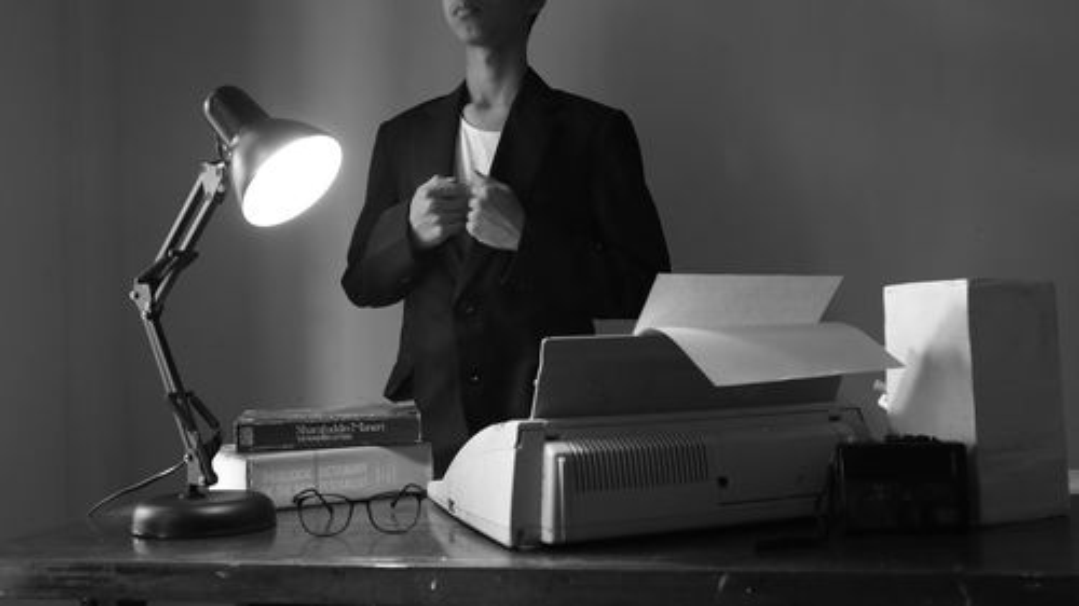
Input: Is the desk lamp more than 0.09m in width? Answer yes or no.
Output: Yes.
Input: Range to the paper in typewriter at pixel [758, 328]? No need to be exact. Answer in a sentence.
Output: In camera coordinates, the paper in typewriter at pixel [758, 328] has a depth of 1.6m.
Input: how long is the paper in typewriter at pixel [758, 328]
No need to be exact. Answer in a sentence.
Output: Judging from the image, the paper in typewriter at pixel [758, 328] is about 0.3m long.
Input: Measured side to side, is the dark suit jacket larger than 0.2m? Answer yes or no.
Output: Yes.
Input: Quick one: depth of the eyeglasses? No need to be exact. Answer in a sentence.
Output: The distance between the lens and the eyeglasses is 1.8m.
